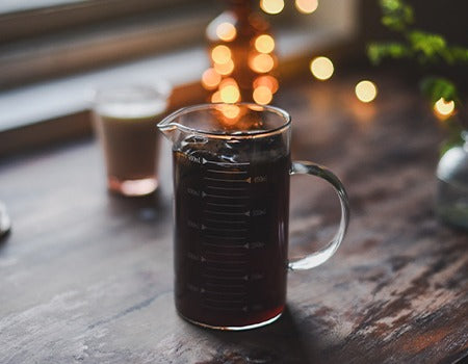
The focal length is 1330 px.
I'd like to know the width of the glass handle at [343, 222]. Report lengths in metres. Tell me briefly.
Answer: 0.050m
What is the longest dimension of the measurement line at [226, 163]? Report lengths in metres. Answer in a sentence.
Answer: It comes to about 0.031m.
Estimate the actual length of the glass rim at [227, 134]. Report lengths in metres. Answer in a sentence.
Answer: It comes to about 0.089m.
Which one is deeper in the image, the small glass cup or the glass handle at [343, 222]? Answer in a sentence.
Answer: The small glass cup is farther.
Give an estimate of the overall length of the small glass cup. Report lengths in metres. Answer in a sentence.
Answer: It's about 0.095m long.
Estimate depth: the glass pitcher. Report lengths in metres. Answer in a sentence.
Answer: It's roughly 0.877m from the lens.
